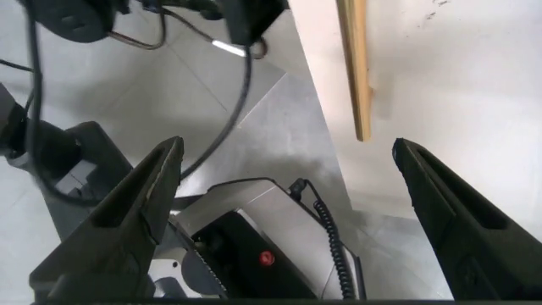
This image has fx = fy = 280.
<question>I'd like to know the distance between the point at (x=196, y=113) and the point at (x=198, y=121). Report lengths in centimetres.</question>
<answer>Around 3.2 centimetres.</answer>
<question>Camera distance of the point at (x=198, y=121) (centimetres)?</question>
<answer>Around 87.4 centimetres.</answer>
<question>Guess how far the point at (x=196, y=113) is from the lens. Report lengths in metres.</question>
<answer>Around 0.850 metres.</answer>
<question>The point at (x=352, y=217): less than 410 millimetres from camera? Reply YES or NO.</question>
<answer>NO.</answer>
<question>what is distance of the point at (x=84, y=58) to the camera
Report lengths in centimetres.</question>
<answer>Around 56.6 centimetres.</answer>
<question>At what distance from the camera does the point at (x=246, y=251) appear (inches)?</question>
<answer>Around 26.4 inches.</answer>
